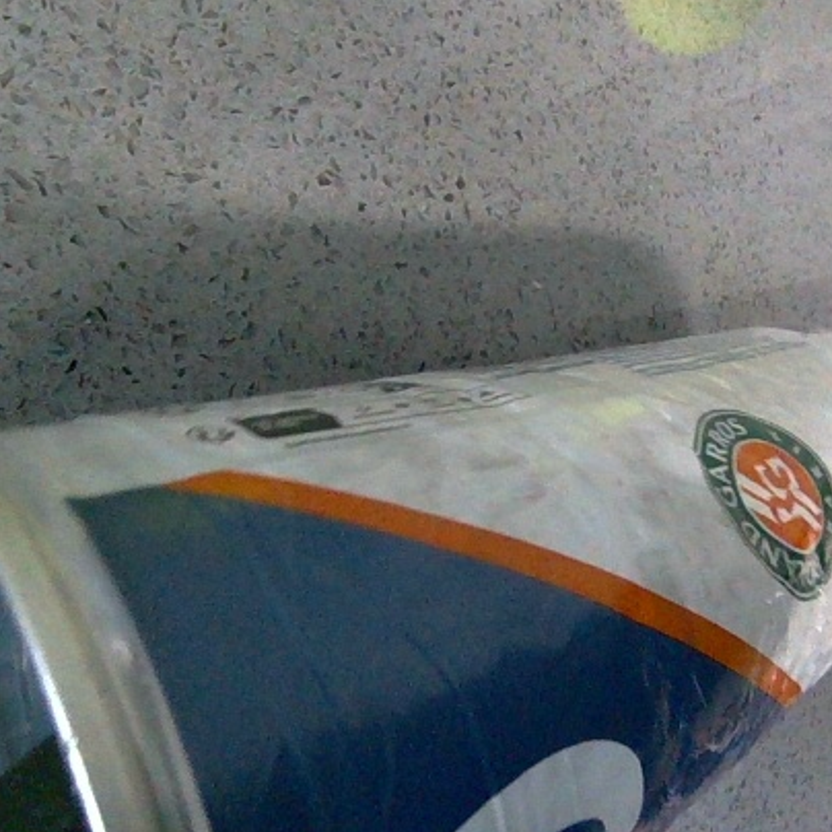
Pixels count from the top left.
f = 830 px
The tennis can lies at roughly 7.8 cm from the camera.
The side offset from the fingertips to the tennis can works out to 1.0 cm left.
